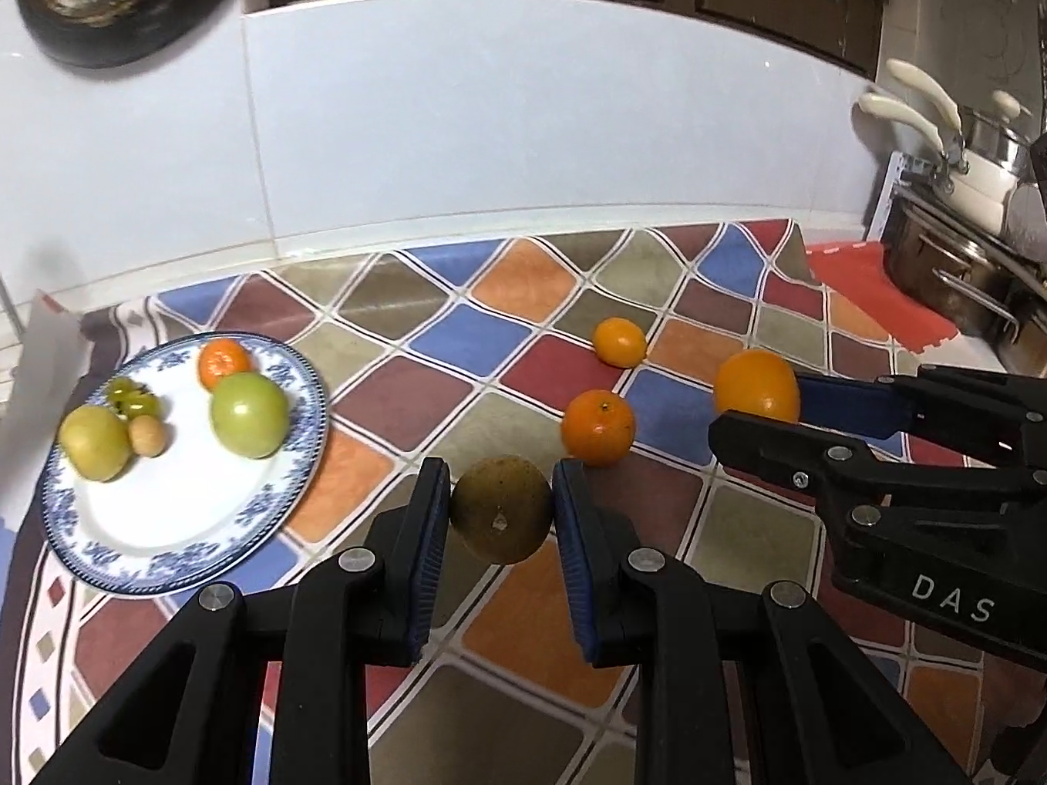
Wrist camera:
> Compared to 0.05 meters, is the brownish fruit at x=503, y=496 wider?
No.
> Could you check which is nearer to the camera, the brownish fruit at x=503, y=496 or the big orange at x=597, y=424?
Out of the brownish fruit at x=503, y=496 and the big orange at x=597, y=424, closest to the camera is the brownish fruit.
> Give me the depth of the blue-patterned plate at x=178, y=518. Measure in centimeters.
Measured from the camera, the blue-patterned plate at x=178, y=518 is 20.6 centimeters away.
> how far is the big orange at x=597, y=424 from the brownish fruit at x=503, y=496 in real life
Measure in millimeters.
Measured point to point, the brownish fruit at x=503, y=496 and the big orange at x=597, y=424 are 140 millimeters apart.
